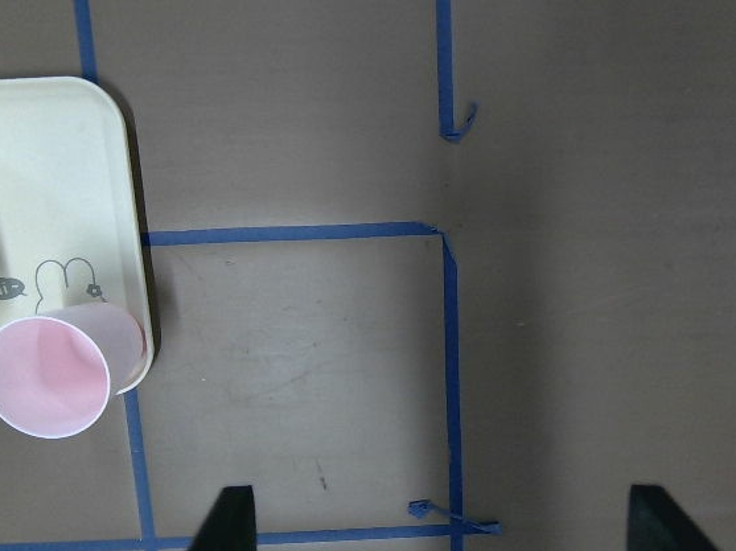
The gripper must shift which way to line up with the pink IKEA cup, left or right?
[a] right
[b] left
=> b
If I'm looking through this camera, how far away is the pink IKEA cup?
[a] 90.1 cm
[b] 191.7 cm
[c] 407.9 cm
[d] 42.4 cm
=> d
